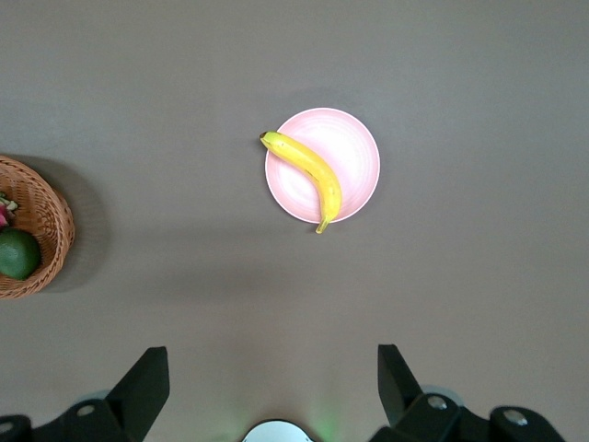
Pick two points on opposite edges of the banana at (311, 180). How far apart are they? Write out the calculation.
Real size ≈ 16.3 cm
Opposite edges: (284, 134), (334, 218)
Size in pixels = √((334 − 284)² + (218 − 134)²) = 98 px
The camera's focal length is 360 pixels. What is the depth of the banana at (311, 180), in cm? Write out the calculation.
Depth = focal length × real size ÷ size in pixels = 360 × 16.3 ÷ 98 = 59.9 cm
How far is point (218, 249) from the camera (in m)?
0.66
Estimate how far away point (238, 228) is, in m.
0.66
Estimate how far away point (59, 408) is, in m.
0.72
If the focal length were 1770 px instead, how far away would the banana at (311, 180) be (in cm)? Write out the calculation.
Depth = focal length × real size ÷ size in pixels = 1770 × 16.3 ÷ 98 = 294.4 cm
